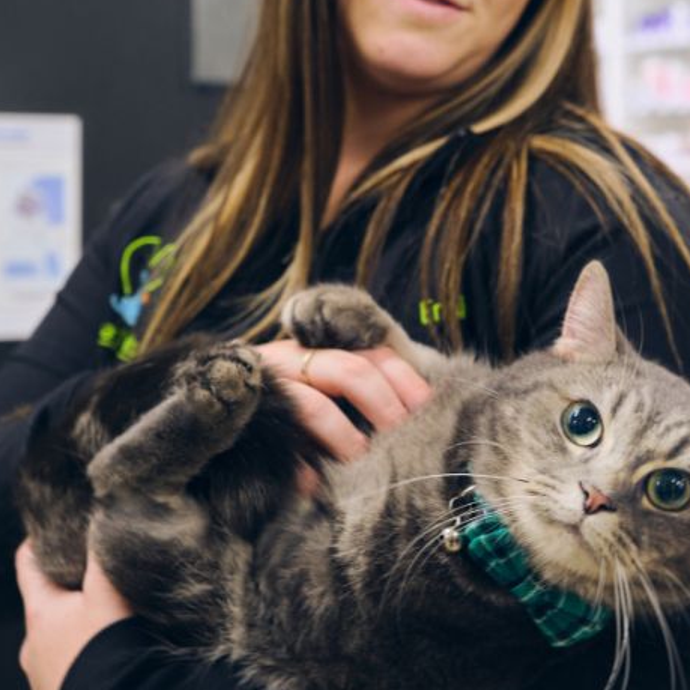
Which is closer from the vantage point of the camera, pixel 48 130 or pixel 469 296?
pixel 469 296

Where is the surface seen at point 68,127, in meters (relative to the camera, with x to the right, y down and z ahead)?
(-0.41, -0.33, 2.07)

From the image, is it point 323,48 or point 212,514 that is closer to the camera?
point 212,514

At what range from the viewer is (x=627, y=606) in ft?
2.30

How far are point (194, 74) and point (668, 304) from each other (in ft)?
4.90

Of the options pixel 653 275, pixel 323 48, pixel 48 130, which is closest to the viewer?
pixel 653 275

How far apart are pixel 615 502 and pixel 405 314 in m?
0.20

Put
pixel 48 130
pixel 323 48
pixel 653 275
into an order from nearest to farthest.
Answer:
pixel 653 275
pixel 323 48
pixel 48 130

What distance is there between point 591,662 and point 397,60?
1.40 ft

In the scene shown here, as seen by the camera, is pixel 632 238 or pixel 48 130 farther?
pixel 48 130

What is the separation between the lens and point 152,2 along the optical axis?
82.0 inches

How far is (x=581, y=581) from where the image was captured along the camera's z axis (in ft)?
2.42

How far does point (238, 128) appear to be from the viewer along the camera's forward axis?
1049mm

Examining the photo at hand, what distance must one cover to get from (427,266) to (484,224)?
51 mm

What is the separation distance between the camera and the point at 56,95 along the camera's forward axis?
205cm

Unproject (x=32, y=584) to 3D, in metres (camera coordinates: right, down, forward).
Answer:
(-0.19, 0.14, 0.88)

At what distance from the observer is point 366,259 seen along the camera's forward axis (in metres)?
0.90

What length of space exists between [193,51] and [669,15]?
3.50 m

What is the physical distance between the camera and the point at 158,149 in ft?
7.03

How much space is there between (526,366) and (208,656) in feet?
0.78

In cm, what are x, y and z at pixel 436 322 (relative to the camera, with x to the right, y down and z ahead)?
(6, -1, 87)

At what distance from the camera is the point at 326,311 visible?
820 millimetres

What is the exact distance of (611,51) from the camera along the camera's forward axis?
208 inches
